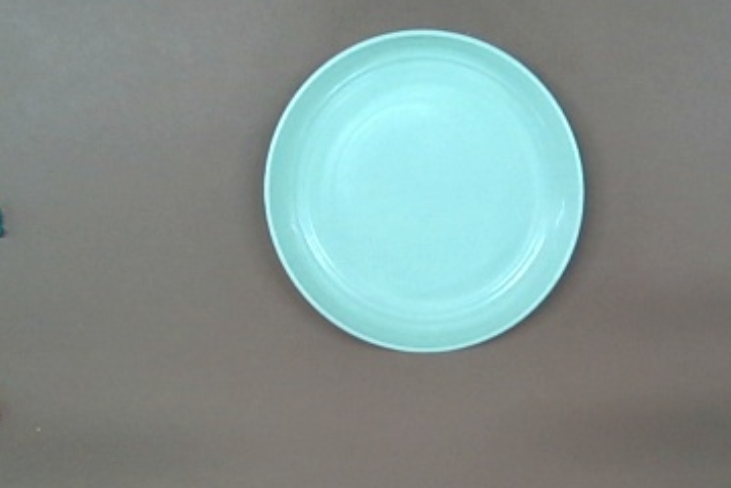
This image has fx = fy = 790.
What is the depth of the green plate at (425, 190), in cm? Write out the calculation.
Physical span: about 19.9 cm
Opposite edges: (424, 31), (424, 352)
Apparent span = 352 - 31 = 321 px
Depth = focal length * physical span / apparent span = 790 * 19.9 / 321 = 49.0 cm
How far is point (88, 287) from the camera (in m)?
0.525
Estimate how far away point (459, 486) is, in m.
0.564
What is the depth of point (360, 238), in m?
0.515
